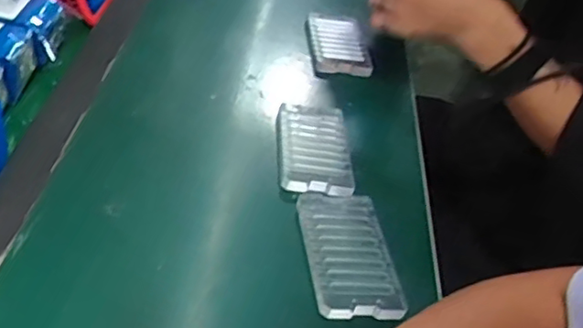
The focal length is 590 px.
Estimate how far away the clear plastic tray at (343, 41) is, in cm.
76.7
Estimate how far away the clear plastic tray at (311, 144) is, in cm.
60.3
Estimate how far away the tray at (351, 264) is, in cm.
50.3
